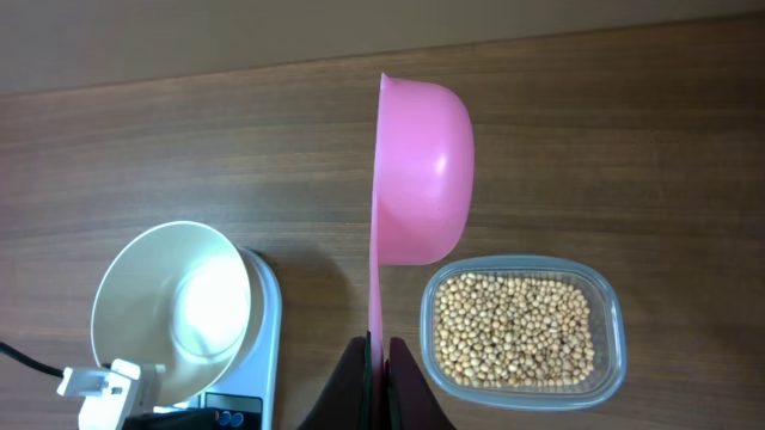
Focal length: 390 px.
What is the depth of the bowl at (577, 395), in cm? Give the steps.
Real size: about 15.9 cm
Opposite edges: (421, 333), (623, 333)
Size in pixels = 623 - 421 = 202 px
Distance = focal length * real size / size in pixels = 390 * 15.9 / 202 = 30.7 cm
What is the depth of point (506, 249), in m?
0.410
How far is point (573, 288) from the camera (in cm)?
35.0
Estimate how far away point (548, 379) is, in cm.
32.9
